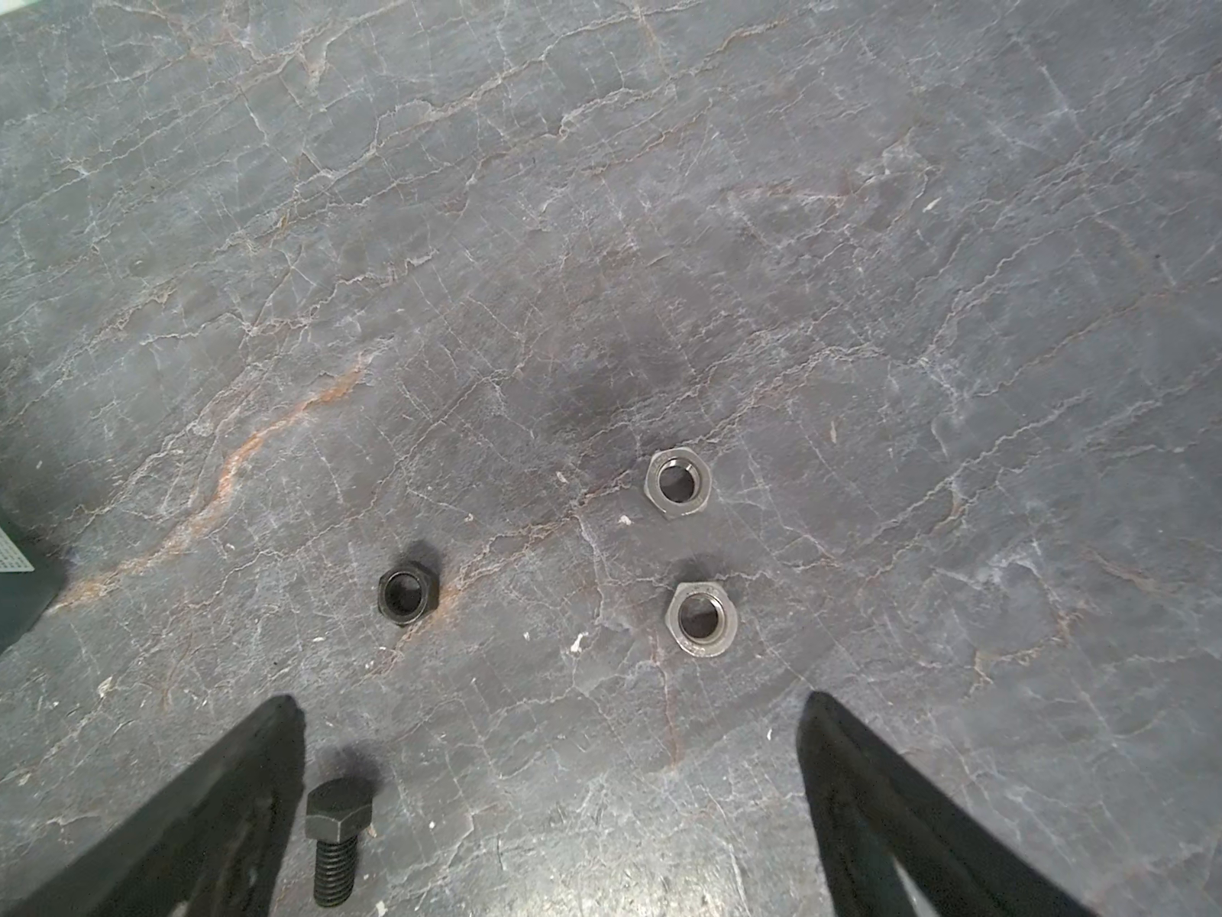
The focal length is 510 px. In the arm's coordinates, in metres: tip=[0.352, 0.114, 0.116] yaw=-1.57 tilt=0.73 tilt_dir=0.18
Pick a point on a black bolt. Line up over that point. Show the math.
Black bolt: pixel (337, 810)
Spot straight below the gripper: (589, 653)
Offset right in the image ~ -0.086 m
Offset up in the image ~ -0.046 m
Image right, in the arm's axes = (cos(yaw), sin(yaw)) = (cos(-1.57), sin(-1.57)) = (0.001, -1.000)
Image up, in the arm's axes = (-sin(yaw), cos(yaw)) = (1.000, 0.001)
Move = offset right * image right + offset up * image up = -0.086 * (0.001, -1.000) + (-0.046) * (1.000, 0.001) = (-0.046, 0.086) m
New position = tip + move = (0.352, 0.114) + (-0.046, 0.086) = (0.306, 0.200) m
Distance to move = sqrt((-0.046)**2 + 0.086**2) = 0.098 m
Already lined up (within 0.02 m)? 0.098 >= 0.02, so no
